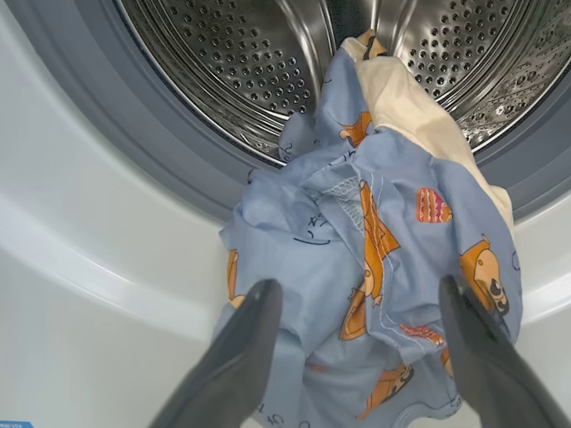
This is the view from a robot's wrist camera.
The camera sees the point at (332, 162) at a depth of 21 cm.
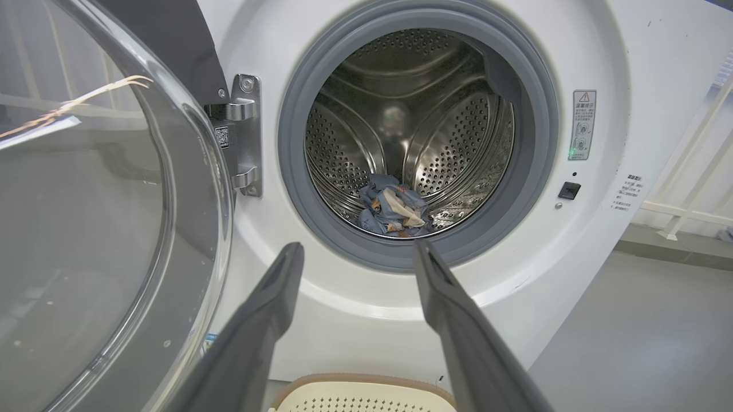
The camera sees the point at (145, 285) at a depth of 22 cm.
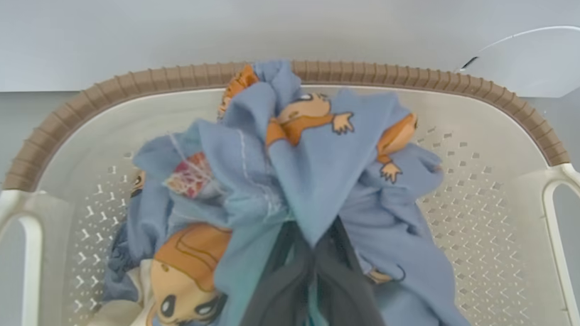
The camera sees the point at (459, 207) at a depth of 26 cm.
